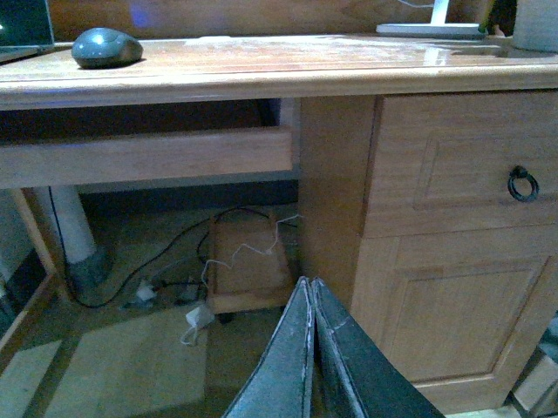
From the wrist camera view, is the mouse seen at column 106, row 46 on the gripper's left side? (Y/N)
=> Y
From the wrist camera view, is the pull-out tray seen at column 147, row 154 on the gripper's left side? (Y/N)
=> Y
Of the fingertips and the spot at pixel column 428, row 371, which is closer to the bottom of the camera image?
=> The spot at pixel column 428, row 371 is nearer the bottom of the camera image than the fingertips.
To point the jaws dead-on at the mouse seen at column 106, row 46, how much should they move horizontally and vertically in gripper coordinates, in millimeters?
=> Go 198 millimeters left and 39 millimeters up.
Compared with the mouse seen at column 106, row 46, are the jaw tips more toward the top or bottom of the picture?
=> The jaw tips are closer to the bottom edge than the mouse seen at column 106, row 46.
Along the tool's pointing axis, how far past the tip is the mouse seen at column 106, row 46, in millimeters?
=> 342 millimeters or so.
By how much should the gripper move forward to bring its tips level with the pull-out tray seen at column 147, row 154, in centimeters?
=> The pull-out tray seen at column 147, row 154 is 25.5 centimeters ahead.
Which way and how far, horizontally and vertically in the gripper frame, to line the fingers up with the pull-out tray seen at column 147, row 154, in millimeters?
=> Move 141 millimeters left and 54 millimeters down.
